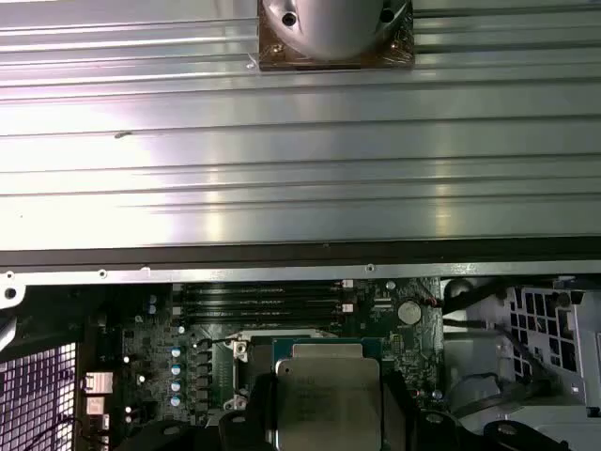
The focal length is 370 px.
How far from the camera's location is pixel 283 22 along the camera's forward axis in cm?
35.9

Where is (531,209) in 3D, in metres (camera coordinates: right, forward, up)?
(0.228, 0.363, 0.021)

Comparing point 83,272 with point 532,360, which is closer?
point 83,272

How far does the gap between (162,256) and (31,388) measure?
16.2cm

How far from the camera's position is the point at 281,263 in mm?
189

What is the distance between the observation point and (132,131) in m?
0.386

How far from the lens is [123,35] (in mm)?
397

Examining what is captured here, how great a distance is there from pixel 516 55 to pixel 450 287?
247mm

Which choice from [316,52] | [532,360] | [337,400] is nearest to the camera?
[337,400]

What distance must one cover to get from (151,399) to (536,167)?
42.6 centimetres

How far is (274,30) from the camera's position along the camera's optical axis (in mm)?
375

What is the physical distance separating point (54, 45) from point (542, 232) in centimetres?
54.4

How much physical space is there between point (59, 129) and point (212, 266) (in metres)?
0.317

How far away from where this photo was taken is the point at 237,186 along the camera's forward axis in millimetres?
376

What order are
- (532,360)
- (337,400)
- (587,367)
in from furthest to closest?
(532,360) → (587,367) → (337,400)

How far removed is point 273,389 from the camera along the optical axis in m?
0.147

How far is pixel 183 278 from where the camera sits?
7.45 inches

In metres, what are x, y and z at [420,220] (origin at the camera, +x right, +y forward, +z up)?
(0.119, 0.366, 0.011)

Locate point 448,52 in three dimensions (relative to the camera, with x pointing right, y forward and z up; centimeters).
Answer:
(15.4, 38.0, 18.4)

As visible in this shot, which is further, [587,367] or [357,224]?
[357,224]

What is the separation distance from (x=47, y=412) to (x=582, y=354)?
0.375 meters

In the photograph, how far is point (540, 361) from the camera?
0.288 metres

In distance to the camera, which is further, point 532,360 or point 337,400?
point 532,360
